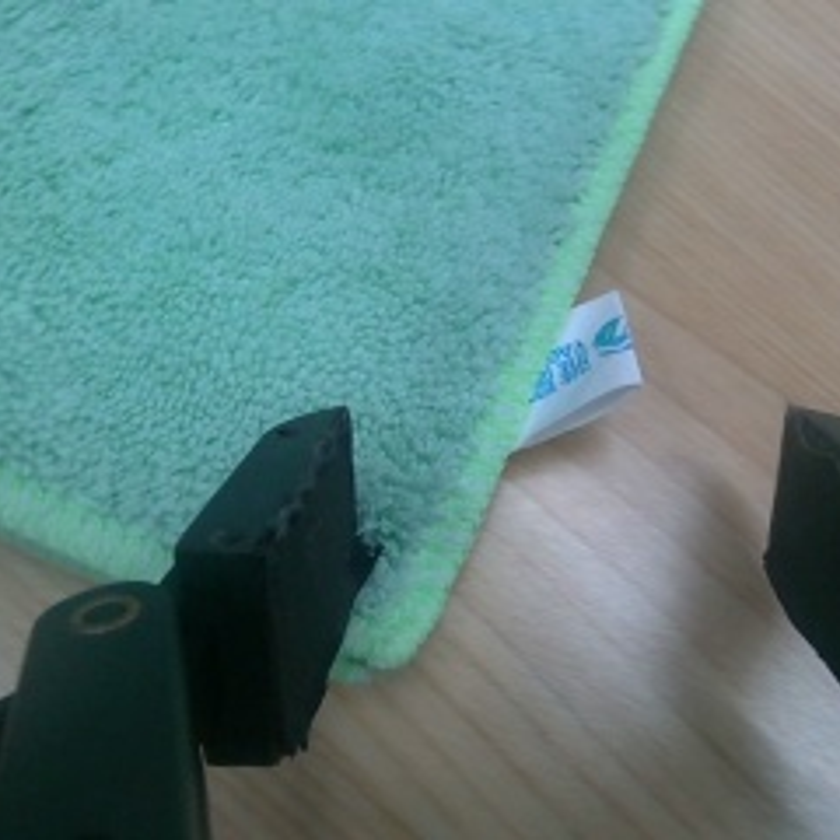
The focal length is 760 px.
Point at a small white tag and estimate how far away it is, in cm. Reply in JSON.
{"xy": [589, 376], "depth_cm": 11.3}
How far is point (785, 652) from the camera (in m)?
0.108
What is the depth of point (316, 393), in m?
0.101
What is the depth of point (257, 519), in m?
0.068
